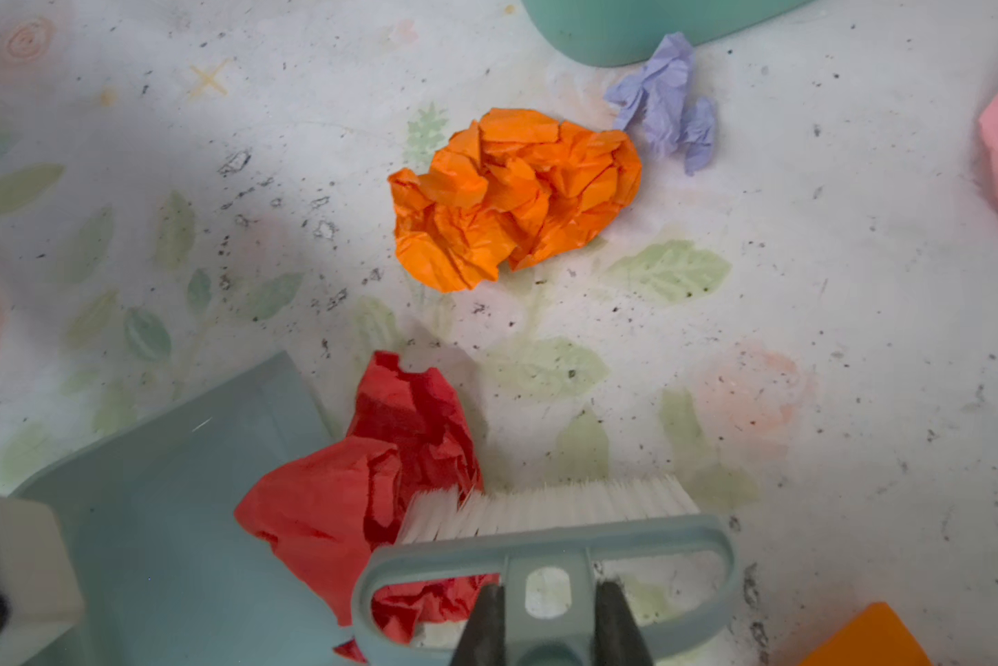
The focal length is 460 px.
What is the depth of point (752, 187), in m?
0.215
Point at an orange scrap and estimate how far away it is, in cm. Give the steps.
Position in the image: (529, 182)
Endpoints: (395, 233), (631, 141)
Apparent span = √((631 - 395)² + (233 - 141)²) = 253 px
Physical span ≈ 10.6 cm
Depth = focal length × physical span / apparent span = 460 × 10.6 / 253 = 19.3 cm
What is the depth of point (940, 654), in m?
0.166
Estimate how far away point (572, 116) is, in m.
0.236
